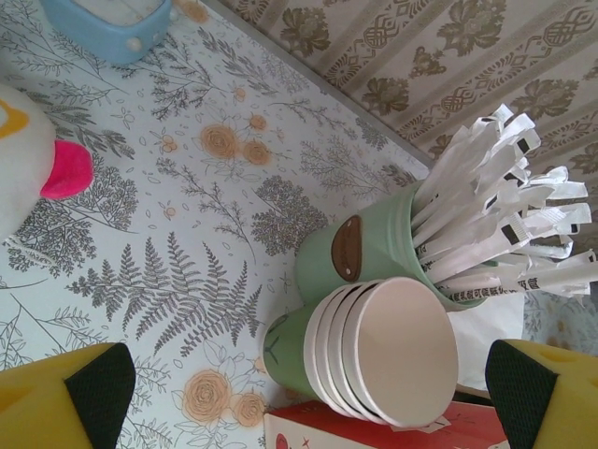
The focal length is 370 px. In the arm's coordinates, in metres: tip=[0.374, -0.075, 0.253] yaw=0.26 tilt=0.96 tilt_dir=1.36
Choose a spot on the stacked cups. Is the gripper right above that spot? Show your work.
Stacked cups: at (374, 351)
Going straight down, the gripper lands at: (142, 365)
Gap right in the picture ≈ 0.122 m
Gap up in the picture ≈ 0.007 m
Picture right, in the arm's axes = (cos(yaw), sin(yaw)) = (cos(0.26), sin(0.26)) = (0.966, 0.257)
Picture up, in the arm's axes = (-sin(yaw), cos(yaw)) = (-0.257, 0.966)
Move = gap right · picture right + gap up · picture up = 0.122 · (0.966, 0.257) + 0.007 · (-0.257, 0.966) = (0.116, 0.038) m
Target = tip + move = (0.374, -0.075) + (0.116, 0.038) = (0.490, -0.037) m
Distance to move = √(0.116² + 0.038²) = 0.122 m
Lined up (within 0.02 m)? 0.122 ≥ 0.02, so no
